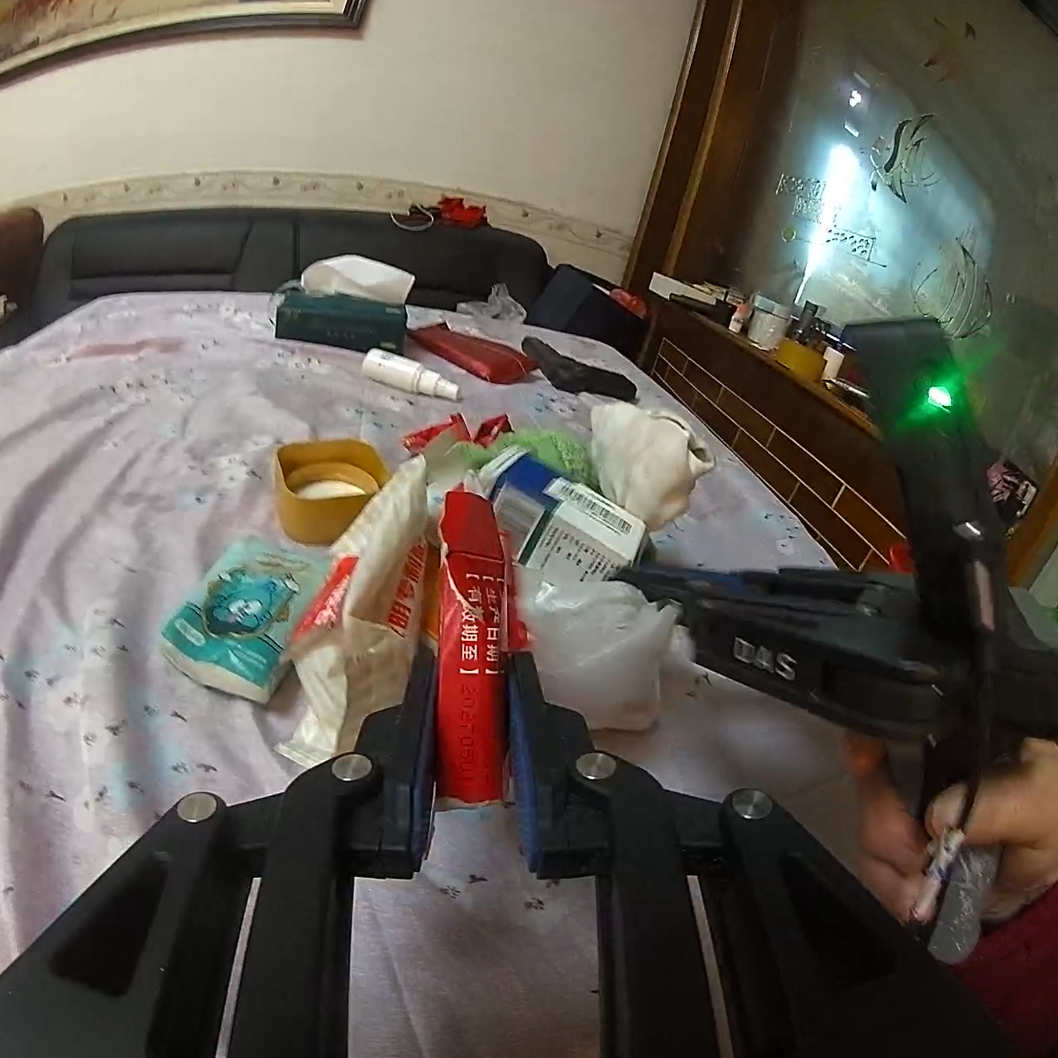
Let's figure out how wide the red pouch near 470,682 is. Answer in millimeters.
13
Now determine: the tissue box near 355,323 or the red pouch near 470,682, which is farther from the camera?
tissue box
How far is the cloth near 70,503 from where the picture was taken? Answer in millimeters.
240
